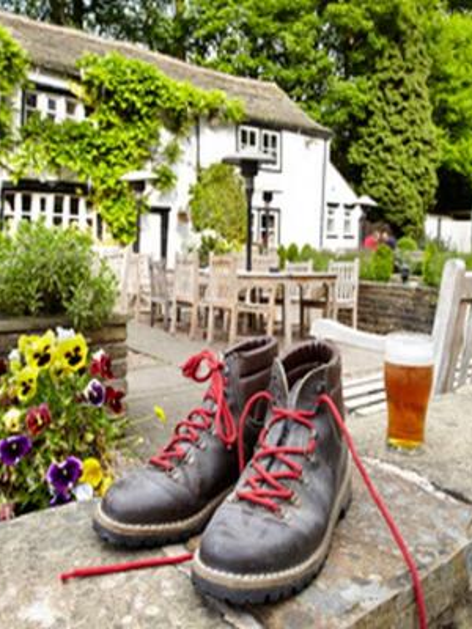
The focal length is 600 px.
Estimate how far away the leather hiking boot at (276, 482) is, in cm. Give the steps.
Opposite edges: (338, 349), (228, 603)
Actual size: about 40.8 cm
Size in pixels = sqrt((338 - 228)^2 + (603 - 349)^2) = 277 px
Depth = focal length * actual size / size in pixels = 600 * 40.8 / 277 = 88.4 cm
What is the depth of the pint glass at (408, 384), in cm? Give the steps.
Opposite edges: (408, 333), (408, 449)
Actual size: about 25.3 cm
Size in pixels = 449 - 333 = 116 px
Depth = focal length * actual size / size in pixels = 600 * 25.3 / 116 = 130.9 cm
